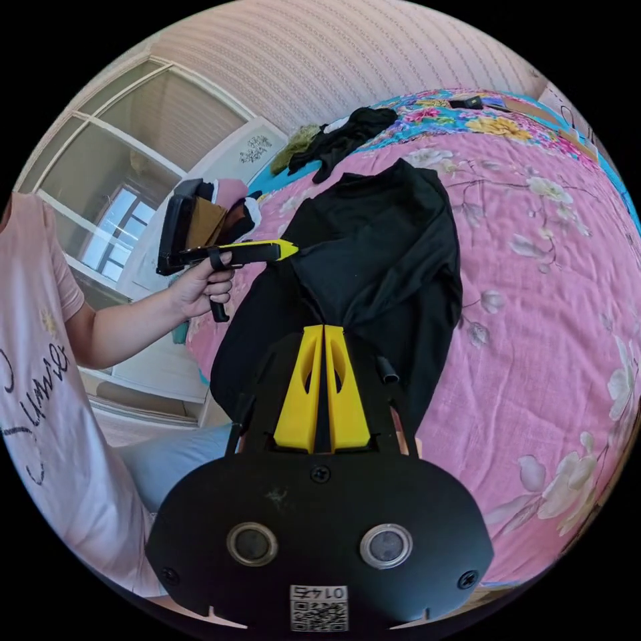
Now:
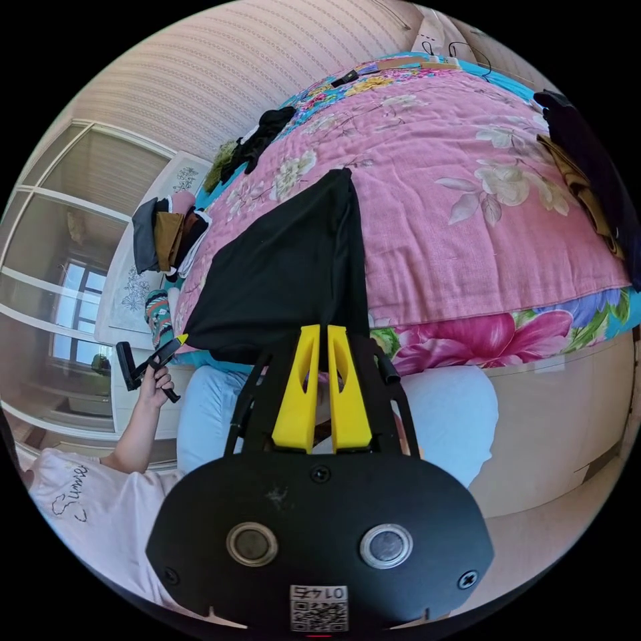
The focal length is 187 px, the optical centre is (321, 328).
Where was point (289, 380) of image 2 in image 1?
moved
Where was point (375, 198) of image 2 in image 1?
[447, 428]
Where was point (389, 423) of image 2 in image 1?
on the gripper
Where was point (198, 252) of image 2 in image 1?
hidden
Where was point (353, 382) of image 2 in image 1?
moved
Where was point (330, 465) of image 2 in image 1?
on the gripper
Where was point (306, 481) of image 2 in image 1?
on the gripper
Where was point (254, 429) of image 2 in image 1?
on the gripper
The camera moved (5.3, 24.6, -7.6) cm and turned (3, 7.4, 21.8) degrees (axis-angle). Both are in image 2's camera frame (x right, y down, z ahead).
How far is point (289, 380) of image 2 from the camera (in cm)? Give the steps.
Match in image 1: it moved, so can't triangulate
Depth ≈ 8.0 cm
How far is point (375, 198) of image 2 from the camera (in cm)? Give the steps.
Match in image 1: (447, 428)
Lens distortion: too large to triangulate
Depth ≈ 23.0 cm
